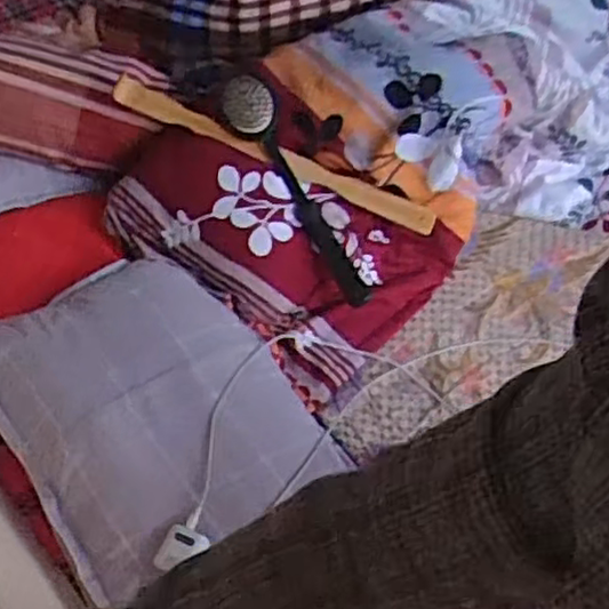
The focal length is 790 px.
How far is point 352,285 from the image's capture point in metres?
1.08

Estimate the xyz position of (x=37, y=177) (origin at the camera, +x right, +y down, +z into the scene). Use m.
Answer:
(-0.395, -0.187, 1.157)

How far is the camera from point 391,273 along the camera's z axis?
3.677 feet

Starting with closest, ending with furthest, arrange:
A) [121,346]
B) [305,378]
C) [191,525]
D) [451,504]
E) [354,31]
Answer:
[451,504]
[191,525]
[121,346]
[305,378]
[354,31]

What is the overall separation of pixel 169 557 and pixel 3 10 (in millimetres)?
1178

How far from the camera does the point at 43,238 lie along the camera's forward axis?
3.567 feet

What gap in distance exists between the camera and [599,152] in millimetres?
1278

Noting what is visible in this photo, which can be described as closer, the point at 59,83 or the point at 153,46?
the point at 59,83

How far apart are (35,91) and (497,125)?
2.063 feet

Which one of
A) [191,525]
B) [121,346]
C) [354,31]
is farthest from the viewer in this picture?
[354,31]

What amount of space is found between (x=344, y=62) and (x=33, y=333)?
562 millimetres

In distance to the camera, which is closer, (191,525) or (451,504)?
(451,504)

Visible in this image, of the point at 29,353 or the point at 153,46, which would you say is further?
the point at 153,46

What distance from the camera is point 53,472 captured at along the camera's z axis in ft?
2.75

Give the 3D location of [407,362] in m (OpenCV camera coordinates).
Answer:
(0.134, 0.079, 1.079)

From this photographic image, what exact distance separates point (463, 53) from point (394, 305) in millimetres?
326

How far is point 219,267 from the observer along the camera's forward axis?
1033 mm

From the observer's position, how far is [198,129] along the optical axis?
107.2cm

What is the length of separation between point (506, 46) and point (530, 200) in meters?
0.25

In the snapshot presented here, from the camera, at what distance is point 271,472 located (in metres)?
0.84

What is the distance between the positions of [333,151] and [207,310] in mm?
267

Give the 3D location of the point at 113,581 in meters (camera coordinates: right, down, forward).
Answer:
(-0.197, 0.287, 0.783)

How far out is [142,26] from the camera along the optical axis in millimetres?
1227
